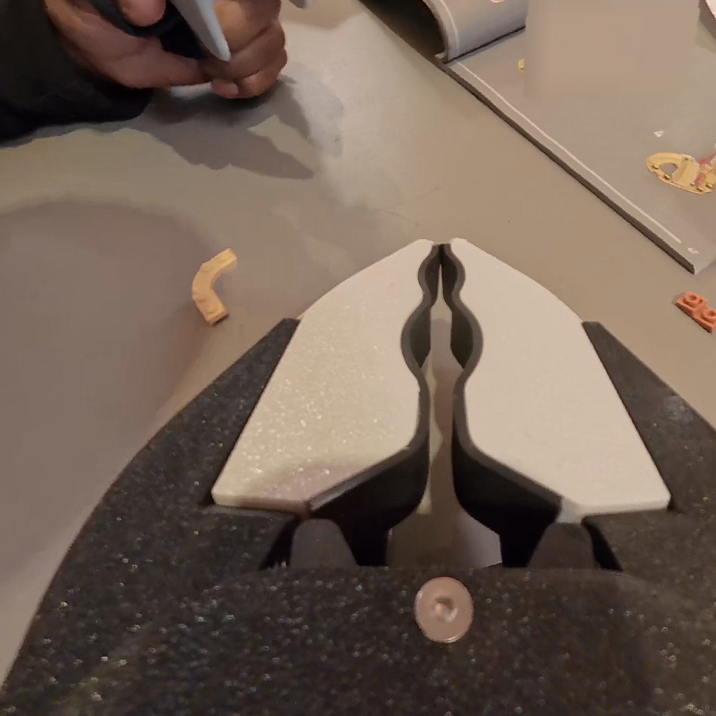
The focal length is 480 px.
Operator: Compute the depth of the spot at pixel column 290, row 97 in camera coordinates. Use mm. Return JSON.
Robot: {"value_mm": 278}
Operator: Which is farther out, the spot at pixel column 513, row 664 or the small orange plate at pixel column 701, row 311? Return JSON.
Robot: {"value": "small orange plate at pixel column 701, row 311"}
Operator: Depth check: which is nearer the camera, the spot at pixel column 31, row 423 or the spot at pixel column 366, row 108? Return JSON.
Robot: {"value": "spot at pixel column 31, row 423"}
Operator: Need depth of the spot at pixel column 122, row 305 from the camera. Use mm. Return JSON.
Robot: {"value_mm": 233}
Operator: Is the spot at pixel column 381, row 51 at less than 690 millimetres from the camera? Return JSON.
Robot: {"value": true}
